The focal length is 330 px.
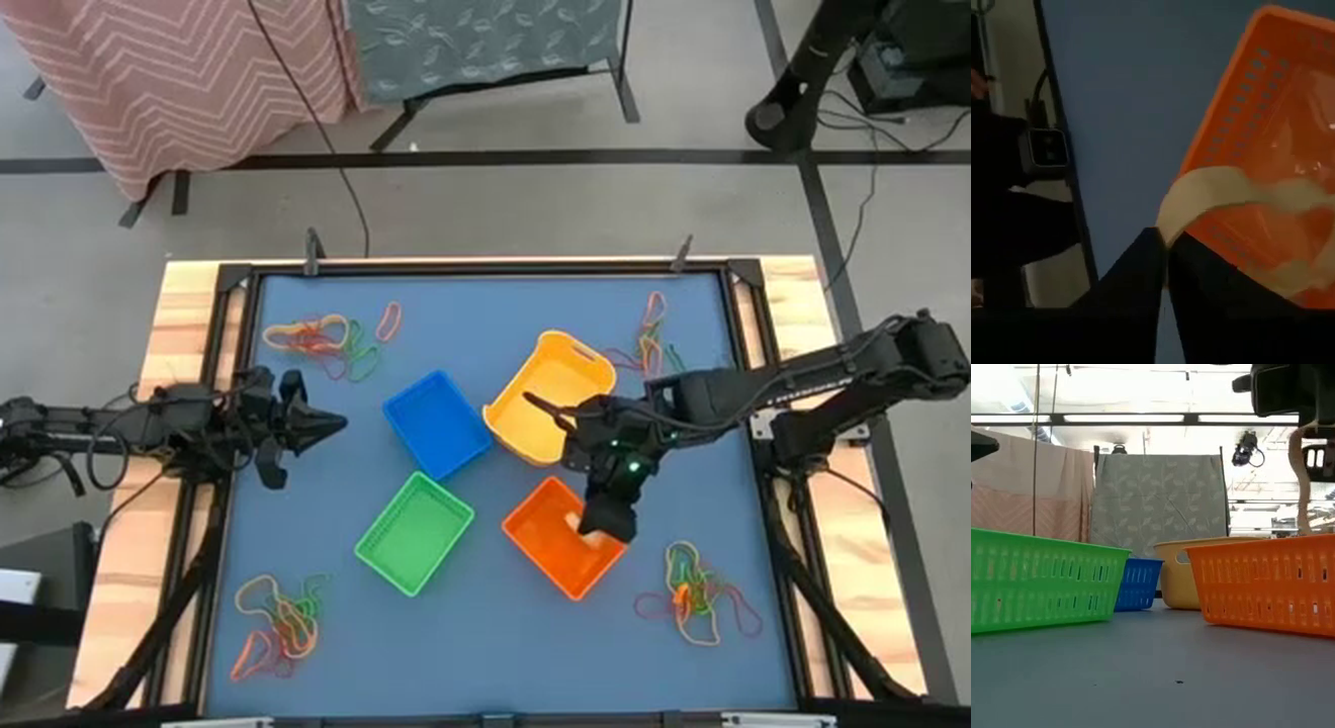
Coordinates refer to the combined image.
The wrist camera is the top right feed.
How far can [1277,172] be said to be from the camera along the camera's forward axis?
22.6 cm

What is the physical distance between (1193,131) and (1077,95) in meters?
0.161

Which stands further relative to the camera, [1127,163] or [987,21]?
[987,21]

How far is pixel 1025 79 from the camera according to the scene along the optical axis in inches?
77.11

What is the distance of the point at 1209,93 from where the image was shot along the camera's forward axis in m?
0.258

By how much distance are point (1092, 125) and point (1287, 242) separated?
0.224 metres

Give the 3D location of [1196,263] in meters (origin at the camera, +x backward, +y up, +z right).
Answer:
(-0.080, -0.020, 0.011)

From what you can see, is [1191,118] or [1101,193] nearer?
[1191,118]

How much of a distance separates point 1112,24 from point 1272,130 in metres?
0.194

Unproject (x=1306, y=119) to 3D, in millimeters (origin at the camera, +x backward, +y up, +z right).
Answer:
(-214, 40, 97)

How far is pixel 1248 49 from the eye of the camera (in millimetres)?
182

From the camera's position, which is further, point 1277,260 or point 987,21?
point 987,21

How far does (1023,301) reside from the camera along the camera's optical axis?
6.382 ft

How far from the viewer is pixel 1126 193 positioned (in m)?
0.325

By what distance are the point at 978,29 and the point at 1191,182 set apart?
8.990 feet

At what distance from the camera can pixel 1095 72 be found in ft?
1.125

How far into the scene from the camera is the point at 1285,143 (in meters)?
0.223
